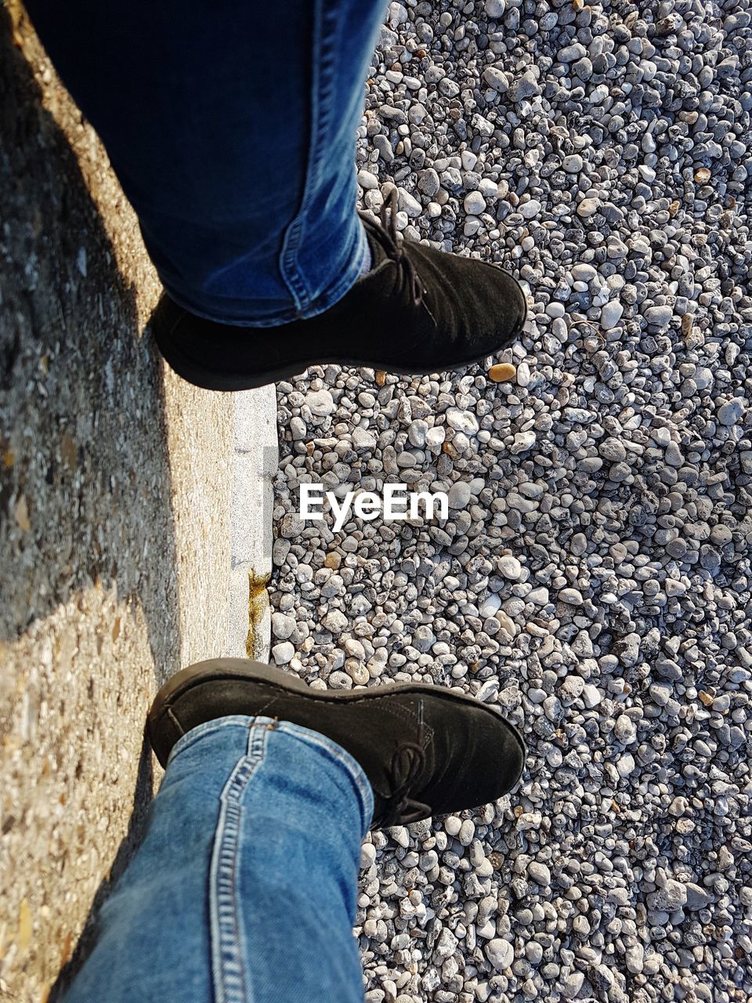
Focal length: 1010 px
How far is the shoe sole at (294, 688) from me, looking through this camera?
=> About 81.6 centimeters
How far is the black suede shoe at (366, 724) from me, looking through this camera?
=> About 82.2 centimeters
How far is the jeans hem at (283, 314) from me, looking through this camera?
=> About 63.3 centimeters
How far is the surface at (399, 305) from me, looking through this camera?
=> About 74.4 centimeters
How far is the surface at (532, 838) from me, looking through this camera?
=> About 116.9 centimeters
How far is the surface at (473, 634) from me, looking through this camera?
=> About 119.7 centimeters
